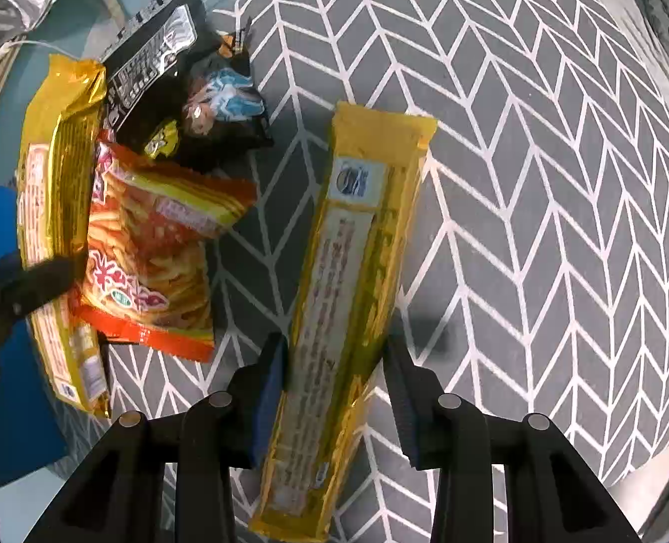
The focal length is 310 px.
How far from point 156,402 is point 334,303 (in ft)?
0.426

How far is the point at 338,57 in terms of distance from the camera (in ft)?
0.424

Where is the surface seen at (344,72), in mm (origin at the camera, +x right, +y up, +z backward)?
(5, 98, -129)

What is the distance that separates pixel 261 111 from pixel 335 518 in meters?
0.217

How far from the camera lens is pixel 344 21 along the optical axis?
12.9 cm

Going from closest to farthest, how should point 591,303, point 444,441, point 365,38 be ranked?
point 444,441
point 591,303
point 365,38

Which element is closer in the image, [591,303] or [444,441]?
[444,441]

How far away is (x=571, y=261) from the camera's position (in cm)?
10.8

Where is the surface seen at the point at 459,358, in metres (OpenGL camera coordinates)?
(0.052, -0.037, -0.118)

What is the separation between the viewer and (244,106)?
0.130m

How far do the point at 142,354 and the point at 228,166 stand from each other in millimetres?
118

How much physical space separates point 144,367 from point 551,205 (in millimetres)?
229

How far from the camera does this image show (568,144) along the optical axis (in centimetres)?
10.6

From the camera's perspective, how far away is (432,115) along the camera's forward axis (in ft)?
0.396

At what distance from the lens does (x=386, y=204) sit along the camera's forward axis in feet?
0.361

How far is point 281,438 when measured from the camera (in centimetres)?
10.9

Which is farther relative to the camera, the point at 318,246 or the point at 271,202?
the point at 271,202

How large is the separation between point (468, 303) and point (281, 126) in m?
0.117

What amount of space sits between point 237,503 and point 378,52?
0.262 meters

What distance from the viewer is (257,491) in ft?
0.447

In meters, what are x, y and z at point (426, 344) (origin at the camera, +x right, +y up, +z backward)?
(0.038, -0.030, -0.121)

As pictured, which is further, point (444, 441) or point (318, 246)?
point (318, 246)

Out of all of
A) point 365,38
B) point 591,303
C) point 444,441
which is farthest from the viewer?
point 365,38
